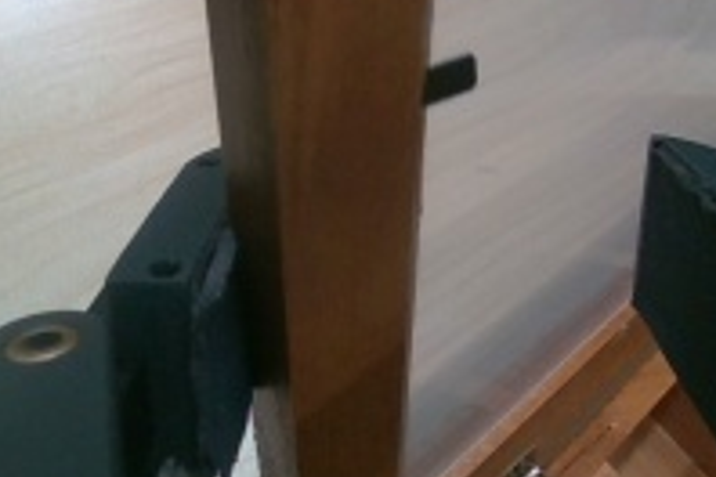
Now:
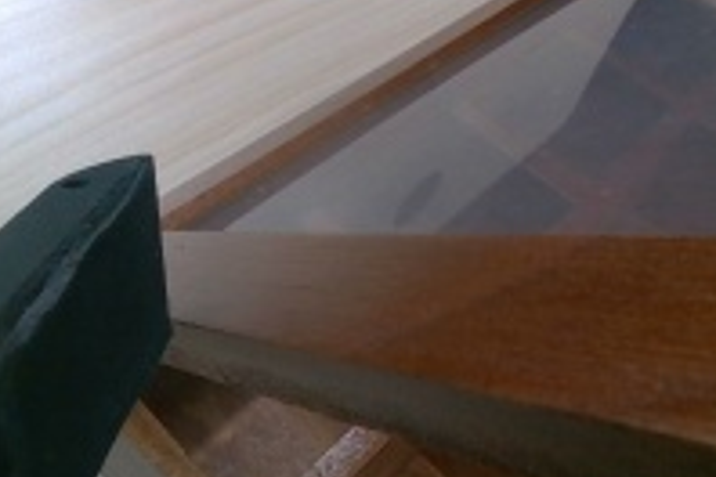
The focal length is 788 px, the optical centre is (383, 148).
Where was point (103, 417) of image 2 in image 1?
on the gripper
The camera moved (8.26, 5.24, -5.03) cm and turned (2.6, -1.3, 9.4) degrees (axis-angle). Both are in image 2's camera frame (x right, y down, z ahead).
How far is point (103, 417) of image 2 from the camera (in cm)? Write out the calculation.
In image 1: it moves with the camera, so can't triangulate
Depth ≈ 7.7 cm
